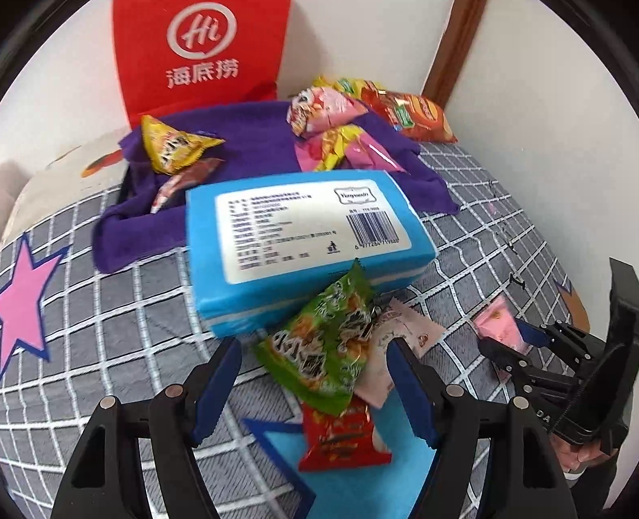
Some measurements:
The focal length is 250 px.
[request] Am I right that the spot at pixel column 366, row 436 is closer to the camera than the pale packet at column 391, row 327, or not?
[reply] yes
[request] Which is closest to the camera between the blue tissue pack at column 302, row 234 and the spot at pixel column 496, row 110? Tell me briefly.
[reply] the blue tissue pack at column 302, row 234
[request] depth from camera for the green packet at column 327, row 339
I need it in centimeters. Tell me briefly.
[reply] I'd say 12.0cm.
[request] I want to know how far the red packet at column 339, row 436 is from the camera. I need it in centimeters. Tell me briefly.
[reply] 10.8cm, roughly.
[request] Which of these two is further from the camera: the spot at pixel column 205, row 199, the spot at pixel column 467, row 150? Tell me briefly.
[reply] The spot at pixel column 467, row 150 sits farther back.
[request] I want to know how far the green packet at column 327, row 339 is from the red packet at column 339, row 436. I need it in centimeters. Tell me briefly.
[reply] Around 5.6cm.
